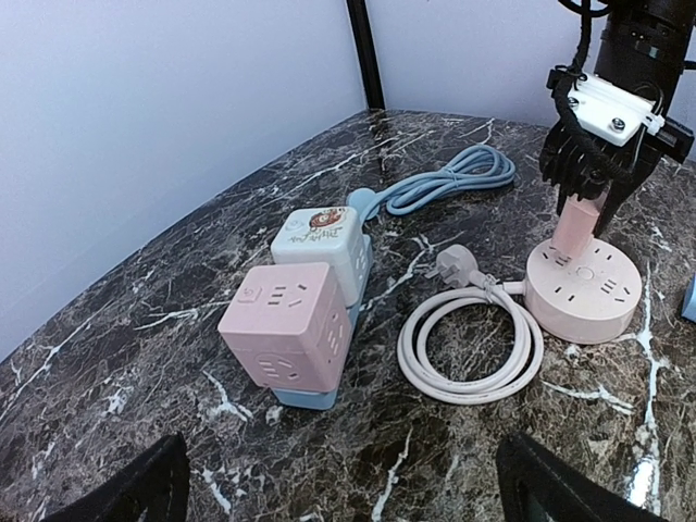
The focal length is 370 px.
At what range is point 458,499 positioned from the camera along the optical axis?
178mm

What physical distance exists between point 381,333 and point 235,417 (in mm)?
131

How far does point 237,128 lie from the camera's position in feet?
1.974

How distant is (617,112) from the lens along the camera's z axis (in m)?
0.133

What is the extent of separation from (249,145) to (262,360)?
50.6cm

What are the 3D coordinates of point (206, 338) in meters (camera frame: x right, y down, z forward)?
(-0.124, 0.071, 0.327)

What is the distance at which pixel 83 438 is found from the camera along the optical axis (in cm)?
25.3

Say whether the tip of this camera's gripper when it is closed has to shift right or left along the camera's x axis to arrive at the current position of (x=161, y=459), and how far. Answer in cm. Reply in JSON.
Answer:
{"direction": "left", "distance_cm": 4.6}

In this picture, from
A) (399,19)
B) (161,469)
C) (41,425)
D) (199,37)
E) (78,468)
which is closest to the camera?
(161,469)

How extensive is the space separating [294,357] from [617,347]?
0.236m

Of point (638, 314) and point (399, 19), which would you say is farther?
point (399, 19)

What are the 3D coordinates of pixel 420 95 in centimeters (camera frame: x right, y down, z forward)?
(18.1, -37.3, 76.3)

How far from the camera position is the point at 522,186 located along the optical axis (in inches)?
16.31

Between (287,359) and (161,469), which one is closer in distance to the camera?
(161,469)

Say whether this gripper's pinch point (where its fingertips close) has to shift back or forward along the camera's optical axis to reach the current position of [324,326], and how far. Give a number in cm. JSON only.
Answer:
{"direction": "forward", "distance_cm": 12.2}

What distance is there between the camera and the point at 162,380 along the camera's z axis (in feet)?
0.972

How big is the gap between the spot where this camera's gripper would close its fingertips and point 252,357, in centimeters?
13.4

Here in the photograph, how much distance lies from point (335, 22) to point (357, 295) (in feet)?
2.228

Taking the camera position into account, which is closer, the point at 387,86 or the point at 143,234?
the point at 143,234

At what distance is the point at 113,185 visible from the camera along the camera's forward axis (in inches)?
18.50

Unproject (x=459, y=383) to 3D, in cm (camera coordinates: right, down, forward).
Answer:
(7.9, 7.9, 22.8)

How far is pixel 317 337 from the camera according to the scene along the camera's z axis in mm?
203

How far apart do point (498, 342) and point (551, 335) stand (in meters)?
0.044

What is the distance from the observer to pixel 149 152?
497 mm

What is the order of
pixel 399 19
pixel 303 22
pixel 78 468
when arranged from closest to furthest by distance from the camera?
pixel 78 468 < pixel 303 22 < pixel 399 19

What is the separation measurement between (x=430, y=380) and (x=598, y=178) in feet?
0.534

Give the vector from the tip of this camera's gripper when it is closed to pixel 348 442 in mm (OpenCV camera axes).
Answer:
(4, 63, 132)
